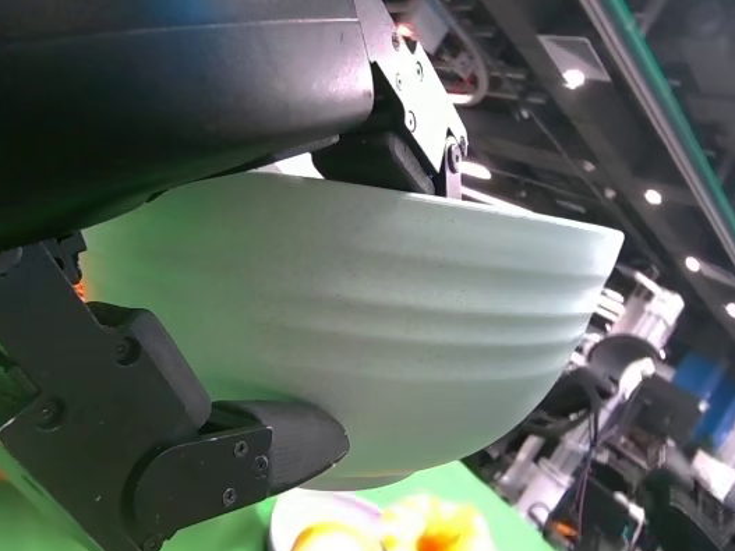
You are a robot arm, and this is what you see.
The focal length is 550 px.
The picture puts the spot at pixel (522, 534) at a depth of 0.7 m.
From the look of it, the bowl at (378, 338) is 0.1 m from the camera.
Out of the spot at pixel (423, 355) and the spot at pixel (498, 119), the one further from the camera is the spot at pixel (498, 119).
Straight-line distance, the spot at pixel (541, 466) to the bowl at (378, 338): 3.0 m.
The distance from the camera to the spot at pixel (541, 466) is 2.8 m.
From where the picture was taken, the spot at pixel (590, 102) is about 4.0 m away.
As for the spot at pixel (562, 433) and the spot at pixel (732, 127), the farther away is the spot at pixel (732, 127).
